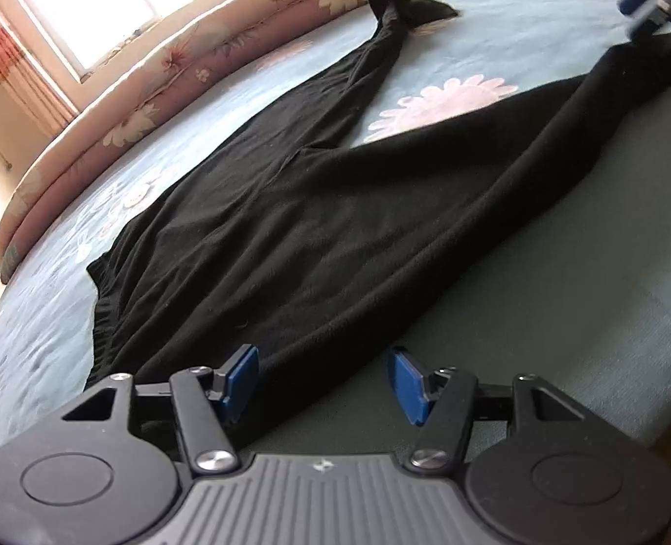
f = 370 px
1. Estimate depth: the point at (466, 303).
15.3 cm
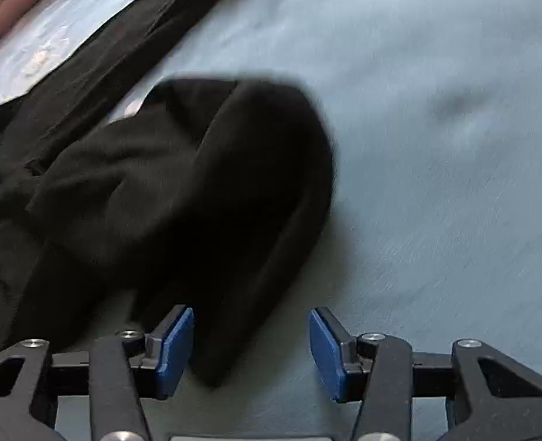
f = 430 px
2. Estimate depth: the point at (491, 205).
15.5 cm
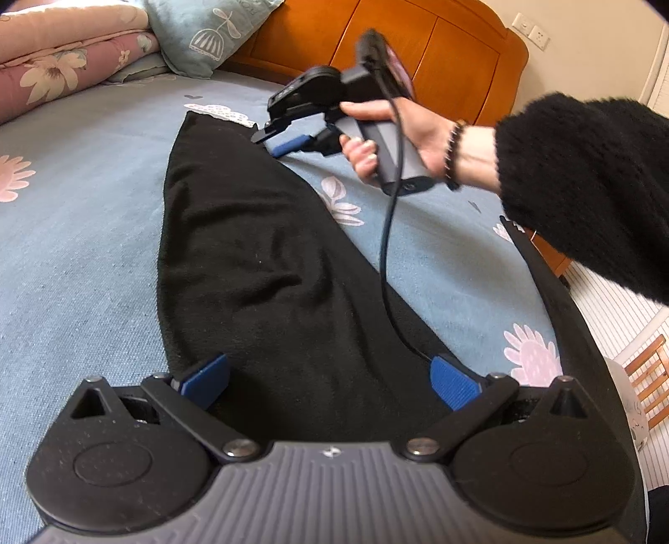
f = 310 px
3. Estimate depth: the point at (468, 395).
9.7 cm
